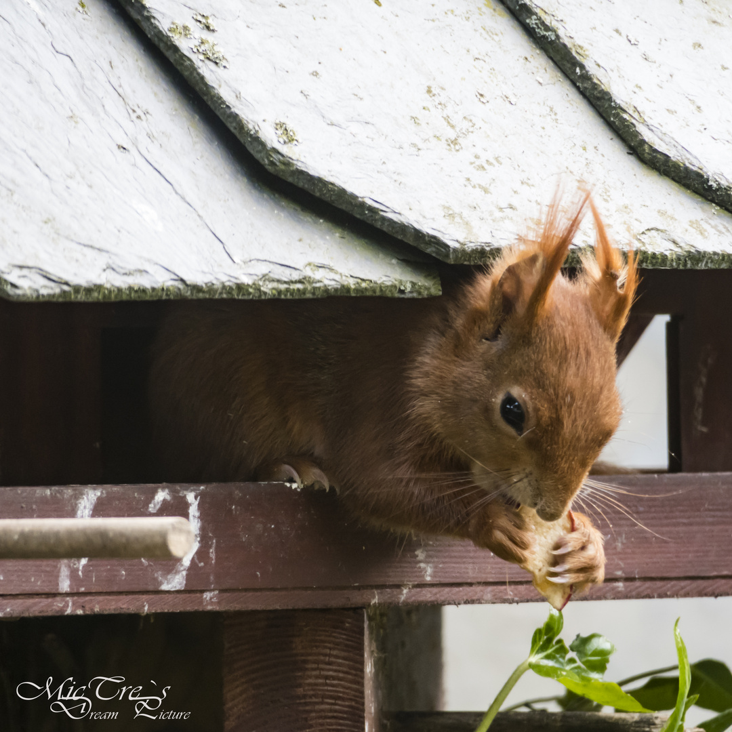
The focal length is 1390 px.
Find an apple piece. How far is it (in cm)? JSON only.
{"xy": [545, 554], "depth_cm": 32.6}
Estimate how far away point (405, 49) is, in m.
0.332
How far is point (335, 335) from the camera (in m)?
0.349
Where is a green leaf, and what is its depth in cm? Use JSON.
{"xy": [577, 671], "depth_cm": 33.2}
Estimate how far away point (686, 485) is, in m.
0.342
